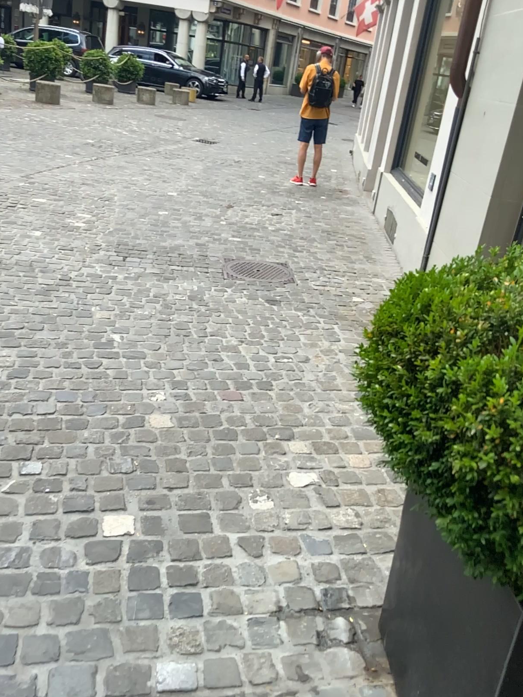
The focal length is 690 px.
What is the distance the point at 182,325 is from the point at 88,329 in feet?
1.65

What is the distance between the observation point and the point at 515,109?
3.47 metres

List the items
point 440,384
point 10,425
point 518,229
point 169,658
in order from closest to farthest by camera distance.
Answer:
point 440,384
point 169,658
point 10,425
point 518,229

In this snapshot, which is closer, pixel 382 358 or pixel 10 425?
pixel 382 358

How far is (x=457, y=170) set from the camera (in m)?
4.07

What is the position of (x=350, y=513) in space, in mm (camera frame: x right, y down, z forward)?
(293, 541, 2276)

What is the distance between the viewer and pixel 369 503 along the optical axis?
2.33m

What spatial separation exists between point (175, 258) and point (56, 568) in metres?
3.26

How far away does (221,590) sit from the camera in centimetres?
190

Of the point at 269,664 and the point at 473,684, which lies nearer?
the point at 473,684

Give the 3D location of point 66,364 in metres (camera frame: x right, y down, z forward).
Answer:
(-0.88, 0.07, 3.11)

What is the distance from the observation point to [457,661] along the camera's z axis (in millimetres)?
1286

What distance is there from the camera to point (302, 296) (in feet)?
14.8

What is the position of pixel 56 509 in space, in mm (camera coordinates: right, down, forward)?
(-632, 497, 2145)

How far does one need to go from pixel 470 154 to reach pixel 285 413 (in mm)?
2071

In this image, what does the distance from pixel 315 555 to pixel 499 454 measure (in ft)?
3.91

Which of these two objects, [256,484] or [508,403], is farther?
[256,484]

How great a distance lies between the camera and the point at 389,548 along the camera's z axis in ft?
6.97

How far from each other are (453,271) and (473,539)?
0.54 metres

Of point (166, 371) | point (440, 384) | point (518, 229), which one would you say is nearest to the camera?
point (440, 384)

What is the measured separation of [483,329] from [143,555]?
4.29 ft

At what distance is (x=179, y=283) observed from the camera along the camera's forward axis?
4413mm

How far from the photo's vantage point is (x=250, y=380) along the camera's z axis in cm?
318
